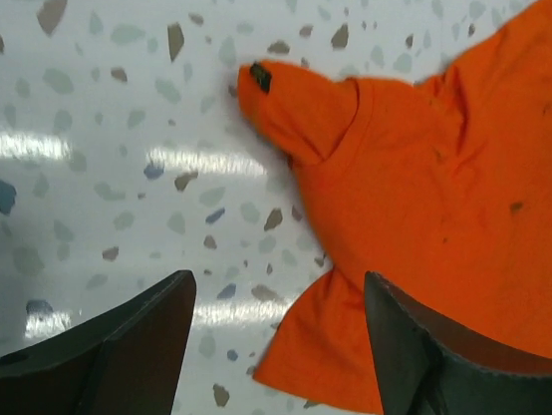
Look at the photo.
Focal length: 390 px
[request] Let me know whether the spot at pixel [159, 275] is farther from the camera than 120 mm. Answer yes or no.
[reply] Yes
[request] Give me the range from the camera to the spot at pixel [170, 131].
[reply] 277 mm
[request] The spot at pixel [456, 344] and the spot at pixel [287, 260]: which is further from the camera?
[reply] The spot at pixel [287, 260]
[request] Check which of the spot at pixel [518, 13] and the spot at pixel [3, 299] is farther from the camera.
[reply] The spot at pixel [518, 13]
